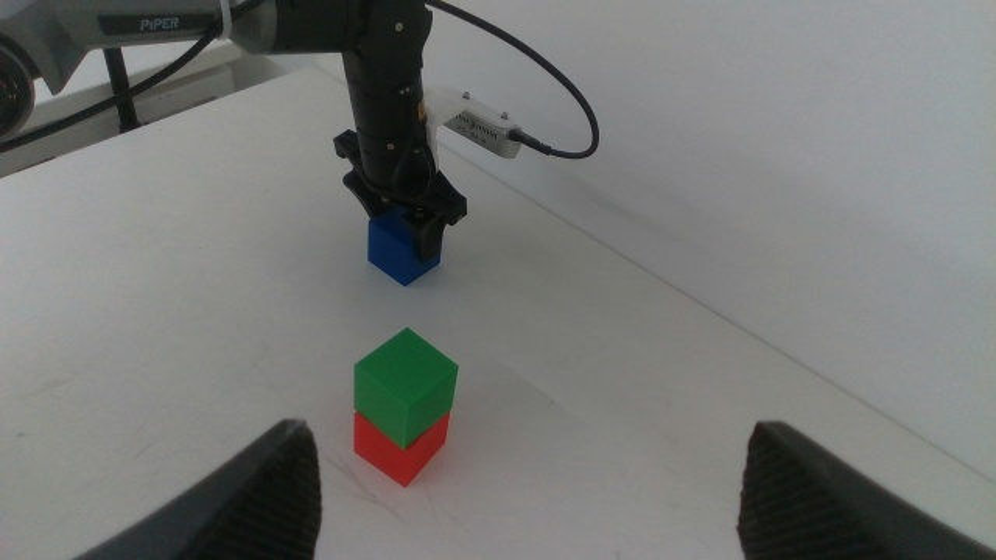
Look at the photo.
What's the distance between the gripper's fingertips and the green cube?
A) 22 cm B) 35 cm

B

